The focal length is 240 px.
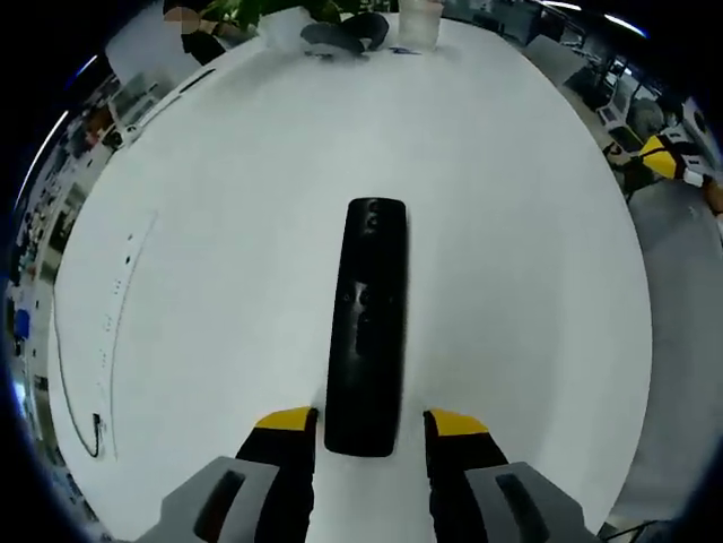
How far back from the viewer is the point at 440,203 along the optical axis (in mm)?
163

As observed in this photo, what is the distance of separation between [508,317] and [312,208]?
6.13 inches

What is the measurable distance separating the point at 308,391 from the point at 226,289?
92mm

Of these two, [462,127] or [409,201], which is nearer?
[409,201]

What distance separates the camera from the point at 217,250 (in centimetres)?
15.5

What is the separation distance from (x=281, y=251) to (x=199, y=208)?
112 millimetres

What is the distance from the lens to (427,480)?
0.11 meters

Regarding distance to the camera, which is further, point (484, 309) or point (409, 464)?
point (484, 309)

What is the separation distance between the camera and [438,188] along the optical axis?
16.7cm

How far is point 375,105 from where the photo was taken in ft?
0.66

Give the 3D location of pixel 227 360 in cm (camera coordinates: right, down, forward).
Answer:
(-9.8, 4.6, 13.3)

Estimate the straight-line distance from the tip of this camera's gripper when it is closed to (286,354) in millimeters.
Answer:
53

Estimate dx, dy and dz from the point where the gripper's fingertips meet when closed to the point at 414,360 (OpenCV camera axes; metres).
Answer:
(0.026, -0.011, 0.009)

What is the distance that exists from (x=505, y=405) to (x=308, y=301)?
0.14 metres

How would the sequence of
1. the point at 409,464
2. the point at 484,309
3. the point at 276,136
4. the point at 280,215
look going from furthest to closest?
the point at 276,136 → the point at 280,215 → the point at 484,309 → the point at 409,464

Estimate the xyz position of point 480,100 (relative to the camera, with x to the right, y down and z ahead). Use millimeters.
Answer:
(138, -249, 213)

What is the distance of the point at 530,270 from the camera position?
14.8 centimetres

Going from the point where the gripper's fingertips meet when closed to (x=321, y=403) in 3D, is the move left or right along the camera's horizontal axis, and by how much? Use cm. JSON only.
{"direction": "left", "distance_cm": 2.9}

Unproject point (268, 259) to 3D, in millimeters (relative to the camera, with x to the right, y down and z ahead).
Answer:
(-73, -22, 152)

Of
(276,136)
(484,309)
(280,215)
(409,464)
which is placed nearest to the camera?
(409,464)

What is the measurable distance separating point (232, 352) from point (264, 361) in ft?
0.09

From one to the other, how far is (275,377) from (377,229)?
0.349 feet

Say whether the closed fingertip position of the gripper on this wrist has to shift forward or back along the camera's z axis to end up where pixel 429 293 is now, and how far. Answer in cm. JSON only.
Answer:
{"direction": "forward", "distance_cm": 2.0}

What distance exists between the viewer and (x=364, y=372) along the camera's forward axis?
0.11 meters

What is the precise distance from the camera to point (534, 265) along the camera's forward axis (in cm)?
14.9

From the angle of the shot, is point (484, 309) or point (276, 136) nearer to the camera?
point (484, 309)

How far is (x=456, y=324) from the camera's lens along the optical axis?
0.456ft
